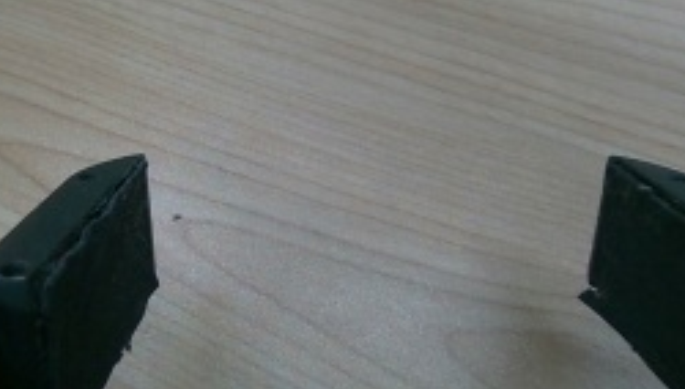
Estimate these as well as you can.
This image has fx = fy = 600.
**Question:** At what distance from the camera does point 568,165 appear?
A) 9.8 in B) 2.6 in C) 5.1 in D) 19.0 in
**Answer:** C

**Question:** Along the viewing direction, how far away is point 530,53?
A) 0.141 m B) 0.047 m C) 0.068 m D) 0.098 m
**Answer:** A

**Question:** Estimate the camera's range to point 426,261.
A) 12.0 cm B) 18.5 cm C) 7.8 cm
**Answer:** A

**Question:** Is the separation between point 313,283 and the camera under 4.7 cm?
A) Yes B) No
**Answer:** B

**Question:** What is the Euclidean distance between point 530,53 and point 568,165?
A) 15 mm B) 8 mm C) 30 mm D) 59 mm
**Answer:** C

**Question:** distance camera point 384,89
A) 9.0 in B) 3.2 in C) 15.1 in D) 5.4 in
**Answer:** D

